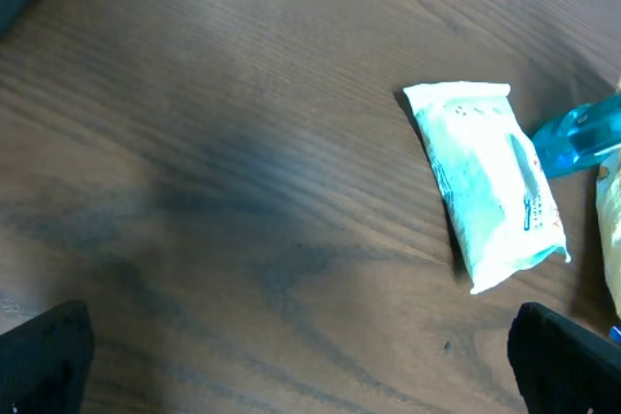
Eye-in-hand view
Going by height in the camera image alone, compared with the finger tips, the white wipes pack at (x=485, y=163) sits higher.
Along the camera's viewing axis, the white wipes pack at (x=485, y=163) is 239 mm out.
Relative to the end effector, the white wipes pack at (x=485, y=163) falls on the right.
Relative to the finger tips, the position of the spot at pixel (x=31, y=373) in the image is lower.
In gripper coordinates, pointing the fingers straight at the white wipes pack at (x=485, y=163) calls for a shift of 103 mm right and 29 mm down.
